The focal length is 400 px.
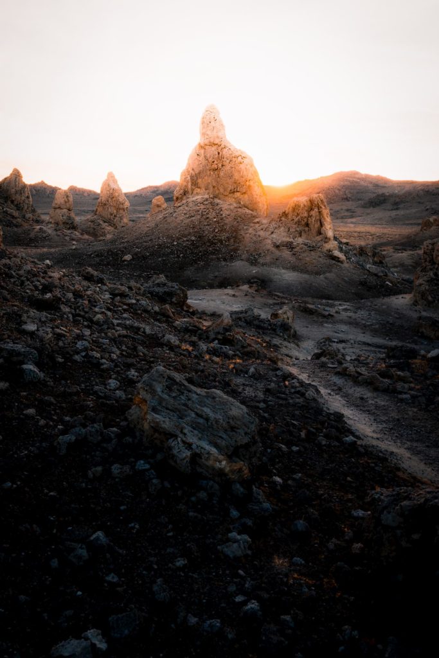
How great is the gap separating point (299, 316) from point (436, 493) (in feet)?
48.3

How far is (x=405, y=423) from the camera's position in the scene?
25.4 feet

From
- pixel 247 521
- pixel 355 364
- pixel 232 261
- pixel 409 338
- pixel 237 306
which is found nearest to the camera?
pixel 247 521

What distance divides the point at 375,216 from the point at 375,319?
2720 inches

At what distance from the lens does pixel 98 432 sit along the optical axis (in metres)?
4.81

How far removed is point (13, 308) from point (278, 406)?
5.26 meters

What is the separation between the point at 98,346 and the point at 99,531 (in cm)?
429

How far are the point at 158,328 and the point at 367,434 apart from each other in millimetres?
5669

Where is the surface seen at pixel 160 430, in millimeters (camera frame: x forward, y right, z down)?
(4742, -701, 1201)

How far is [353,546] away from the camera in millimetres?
3971

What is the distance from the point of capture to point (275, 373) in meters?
8.98

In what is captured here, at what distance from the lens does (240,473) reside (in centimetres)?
465

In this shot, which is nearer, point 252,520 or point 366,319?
point 252,520

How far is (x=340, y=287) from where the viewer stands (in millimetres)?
24109

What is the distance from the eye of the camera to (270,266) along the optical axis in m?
25.9

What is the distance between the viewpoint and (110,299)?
442 inches

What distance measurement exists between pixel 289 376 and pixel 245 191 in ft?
87.9

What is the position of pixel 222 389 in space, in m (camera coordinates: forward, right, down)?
(7.41, 0.06, 1.13)

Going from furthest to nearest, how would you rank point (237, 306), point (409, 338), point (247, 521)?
point (237, 306)
point (409, 338)
point (247, 521)

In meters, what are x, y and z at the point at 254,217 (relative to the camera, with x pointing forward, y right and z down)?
(31.38, 2.77, -8.75)

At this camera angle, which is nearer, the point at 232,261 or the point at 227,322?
the point at 227,322

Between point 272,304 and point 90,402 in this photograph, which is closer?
point 90,402

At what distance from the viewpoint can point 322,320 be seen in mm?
17422
